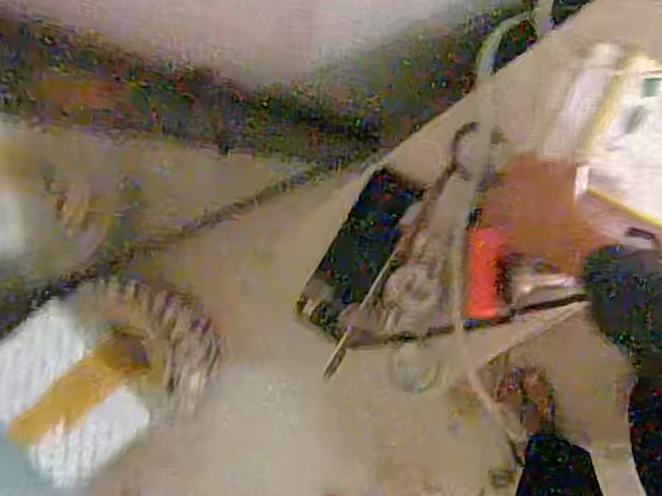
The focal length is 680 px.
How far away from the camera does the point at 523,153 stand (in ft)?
2.107

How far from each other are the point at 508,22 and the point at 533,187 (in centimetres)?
16.7

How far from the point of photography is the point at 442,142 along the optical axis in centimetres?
66.5

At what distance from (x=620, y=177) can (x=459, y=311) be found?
20.3 cm

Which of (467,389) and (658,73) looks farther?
(467,389)

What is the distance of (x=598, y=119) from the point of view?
1.977 feet

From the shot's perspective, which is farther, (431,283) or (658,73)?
(431,283)

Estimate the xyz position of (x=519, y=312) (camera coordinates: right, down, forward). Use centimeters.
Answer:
(18.8, 6.4, 65.5)

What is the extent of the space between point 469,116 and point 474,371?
0.256m

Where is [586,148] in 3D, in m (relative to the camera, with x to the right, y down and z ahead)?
(0.240, -0.095, 0.610)

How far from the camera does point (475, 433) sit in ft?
2.219

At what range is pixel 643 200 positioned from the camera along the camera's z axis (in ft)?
1.955

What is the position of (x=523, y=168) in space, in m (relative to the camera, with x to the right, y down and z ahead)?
(0.187, -0.078, 0.640)

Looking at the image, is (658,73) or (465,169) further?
(465,169)

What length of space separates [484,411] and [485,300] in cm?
11.7

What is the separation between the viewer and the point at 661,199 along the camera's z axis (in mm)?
590

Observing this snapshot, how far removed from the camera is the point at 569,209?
2.026ft

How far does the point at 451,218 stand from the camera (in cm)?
66.1

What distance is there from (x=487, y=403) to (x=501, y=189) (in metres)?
0.218

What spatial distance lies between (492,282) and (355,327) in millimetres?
141

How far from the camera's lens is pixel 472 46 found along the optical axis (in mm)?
667
